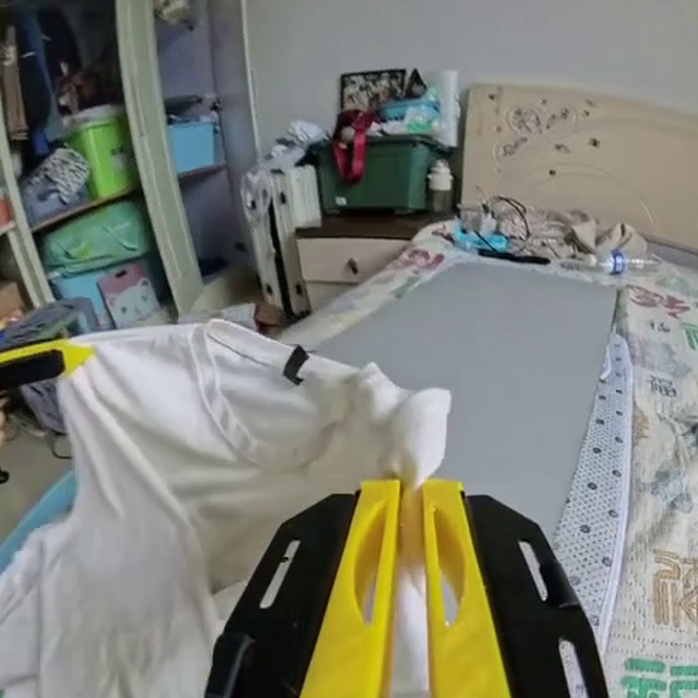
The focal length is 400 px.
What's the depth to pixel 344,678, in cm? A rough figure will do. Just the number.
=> 5
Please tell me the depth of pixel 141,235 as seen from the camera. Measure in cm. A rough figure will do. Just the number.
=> 202
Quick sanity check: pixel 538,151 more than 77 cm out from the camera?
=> Yes
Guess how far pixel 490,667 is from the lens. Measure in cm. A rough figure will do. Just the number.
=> 5
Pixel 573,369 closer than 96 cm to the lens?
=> Yes
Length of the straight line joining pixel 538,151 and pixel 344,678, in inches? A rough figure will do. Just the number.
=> 75
